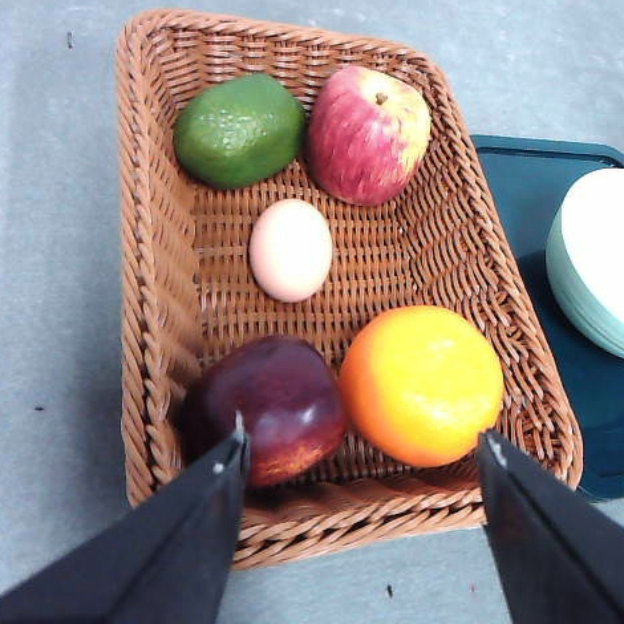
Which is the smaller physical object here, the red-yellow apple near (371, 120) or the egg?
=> the egg
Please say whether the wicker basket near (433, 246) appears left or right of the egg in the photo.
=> right
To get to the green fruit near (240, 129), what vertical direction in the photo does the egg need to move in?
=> up
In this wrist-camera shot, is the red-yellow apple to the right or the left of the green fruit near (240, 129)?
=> right
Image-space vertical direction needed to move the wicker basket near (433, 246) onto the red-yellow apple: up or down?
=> up
